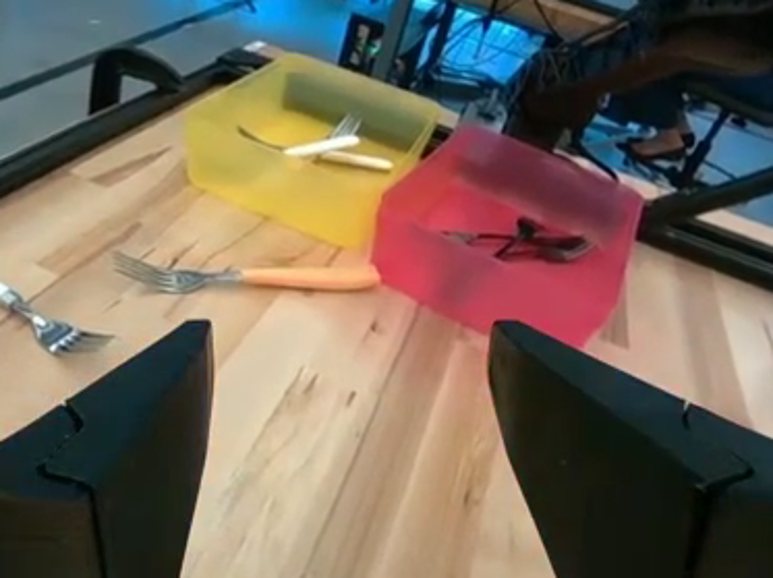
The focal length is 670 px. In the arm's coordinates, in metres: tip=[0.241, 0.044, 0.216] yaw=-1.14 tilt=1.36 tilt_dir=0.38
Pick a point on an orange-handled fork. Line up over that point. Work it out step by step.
Orange-handled fork: pixel (305, 278)
Where the gripper would land: below the image
Gap right in the image ≈ 0.052 m
Gap up in the image ≈ 0.325 m
Image right, in the arm's axes = (cos(yaw), sin(yaw)) = (cos(-1.14), sin(-1.14)) = (0.418, -0.909)
Image up, in the arm's axes = (-sin(yaw), cos(yaw)) = (0.909, 0.418)
Move = gap right × image right + gap up × image up = 0.052 × (0.418, -0.909) + 0.325 × (0.909, 0.418) = (0.317, 0.089) m
New position = tip + move = (0.241, 0.044) + (0.317, 0.089) = (0.558, 0.133) m
Length of the move = √(0.317² + 0.089²) = 0.329 m
Lined up to begin with (within 0.02 m)? 0.329 ≥ 0.02, so no
